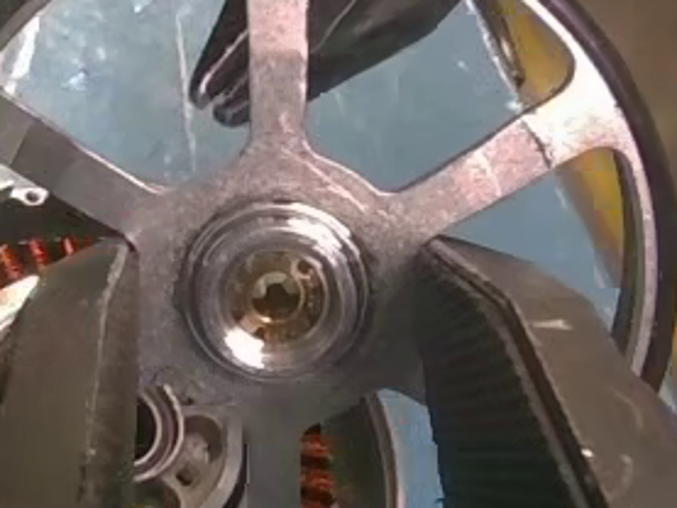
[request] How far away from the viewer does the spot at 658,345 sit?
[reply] approximately 101mm
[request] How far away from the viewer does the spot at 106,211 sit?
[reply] approximately 95mm
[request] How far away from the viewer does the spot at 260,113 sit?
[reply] approximately 98mm
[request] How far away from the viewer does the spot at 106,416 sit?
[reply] approximately 69mm
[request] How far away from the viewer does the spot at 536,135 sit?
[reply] approximately 102mm
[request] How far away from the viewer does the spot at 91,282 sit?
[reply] approximately 79mm
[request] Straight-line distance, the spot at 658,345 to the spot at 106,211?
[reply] approximately 56mm
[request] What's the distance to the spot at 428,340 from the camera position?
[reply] approximately 96mm
